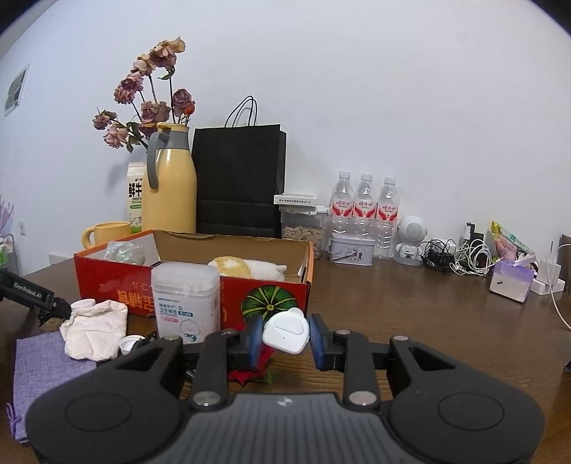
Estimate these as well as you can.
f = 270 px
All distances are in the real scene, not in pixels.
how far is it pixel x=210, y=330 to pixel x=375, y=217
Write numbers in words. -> twenty-two inches
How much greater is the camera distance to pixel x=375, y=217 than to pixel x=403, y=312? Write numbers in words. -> twelve inches
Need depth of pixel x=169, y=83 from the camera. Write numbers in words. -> twenty-eight inches
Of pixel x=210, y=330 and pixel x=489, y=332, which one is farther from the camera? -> pixel x=489, y=332
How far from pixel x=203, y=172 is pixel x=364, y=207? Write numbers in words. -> seventeen inches
